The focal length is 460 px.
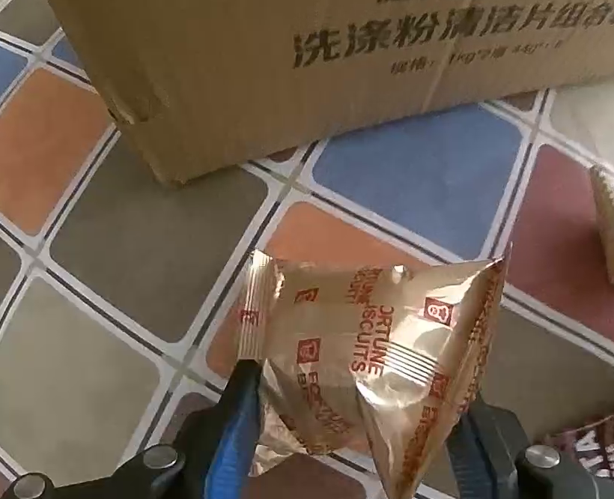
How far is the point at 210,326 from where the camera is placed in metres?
0.150

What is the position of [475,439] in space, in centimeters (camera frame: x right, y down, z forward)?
(3.4, 3.9, 8.4)

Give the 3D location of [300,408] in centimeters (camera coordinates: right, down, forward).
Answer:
(-0.2, 3.7, 10.4)

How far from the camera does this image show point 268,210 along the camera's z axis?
0.163m

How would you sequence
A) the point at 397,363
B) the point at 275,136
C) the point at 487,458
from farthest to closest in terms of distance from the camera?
the point at 275,136
the point at 397,363
the point at 487,458

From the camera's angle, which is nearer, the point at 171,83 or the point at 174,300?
the point at 171,83

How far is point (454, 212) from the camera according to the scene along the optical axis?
0.161 m

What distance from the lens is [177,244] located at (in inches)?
6.27

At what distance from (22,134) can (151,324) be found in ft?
0.369

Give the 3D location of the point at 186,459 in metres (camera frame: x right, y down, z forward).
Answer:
(-0.023, 0.039, 0.079)

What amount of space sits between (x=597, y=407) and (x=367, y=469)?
88 mm

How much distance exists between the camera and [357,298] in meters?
0.110

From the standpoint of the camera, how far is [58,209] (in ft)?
0.541

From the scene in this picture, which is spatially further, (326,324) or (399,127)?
(399,127)

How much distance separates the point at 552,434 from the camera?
13.4 cm

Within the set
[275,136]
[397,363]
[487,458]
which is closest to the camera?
[487,458]

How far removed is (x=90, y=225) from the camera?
162 mm

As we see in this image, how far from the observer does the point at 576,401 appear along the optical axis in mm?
138

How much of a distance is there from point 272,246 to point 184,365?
0.165 ft

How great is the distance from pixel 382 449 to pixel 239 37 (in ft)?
0.331

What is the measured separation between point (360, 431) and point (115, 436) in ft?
0.296

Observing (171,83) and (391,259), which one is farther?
(391,259)

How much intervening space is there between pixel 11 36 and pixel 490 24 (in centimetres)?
24.2
